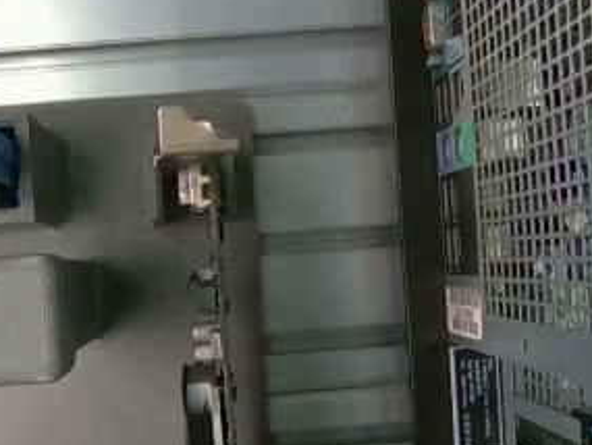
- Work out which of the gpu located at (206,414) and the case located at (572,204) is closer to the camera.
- The case
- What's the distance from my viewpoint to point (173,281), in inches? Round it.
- About 12 inches
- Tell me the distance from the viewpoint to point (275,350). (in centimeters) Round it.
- About 32 centimeters
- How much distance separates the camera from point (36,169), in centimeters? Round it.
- About 28 centimeters
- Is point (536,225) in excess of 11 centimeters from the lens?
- Yes
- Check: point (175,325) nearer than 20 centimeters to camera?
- No
